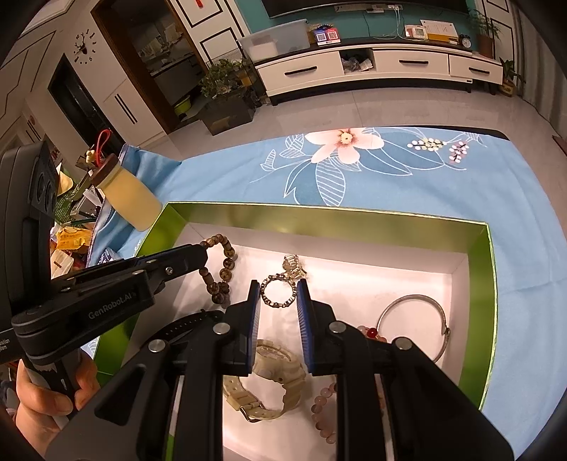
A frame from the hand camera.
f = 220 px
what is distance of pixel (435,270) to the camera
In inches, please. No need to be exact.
6 in
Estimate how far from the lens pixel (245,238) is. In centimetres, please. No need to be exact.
21 cm
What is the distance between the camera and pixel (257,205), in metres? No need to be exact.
0.16 m
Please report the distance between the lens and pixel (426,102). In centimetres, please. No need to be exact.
101 cm
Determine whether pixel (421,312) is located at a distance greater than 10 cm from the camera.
yes
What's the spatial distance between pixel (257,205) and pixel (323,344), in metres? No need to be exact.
0.11 m
